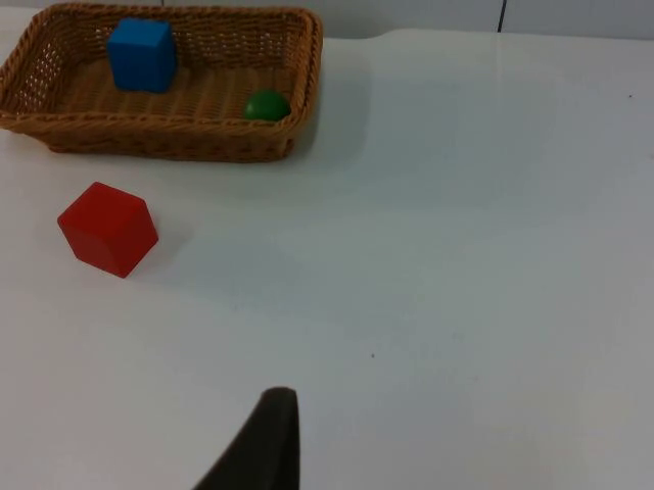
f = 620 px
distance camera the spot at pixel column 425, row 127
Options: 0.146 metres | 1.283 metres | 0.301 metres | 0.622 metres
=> 0.622 metres
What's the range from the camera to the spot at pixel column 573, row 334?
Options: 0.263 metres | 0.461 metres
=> 0.461 metres
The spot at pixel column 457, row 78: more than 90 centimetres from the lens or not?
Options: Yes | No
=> No
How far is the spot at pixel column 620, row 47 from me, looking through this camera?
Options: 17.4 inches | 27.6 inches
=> 27.6 inches
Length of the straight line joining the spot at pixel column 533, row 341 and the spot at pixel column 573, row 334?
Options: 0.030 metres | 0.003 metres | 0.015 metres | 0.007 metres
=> 0.030 metres
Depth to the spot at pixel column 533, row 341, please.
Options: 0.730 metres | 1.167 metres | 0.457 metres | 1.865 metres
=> 0.457 metres
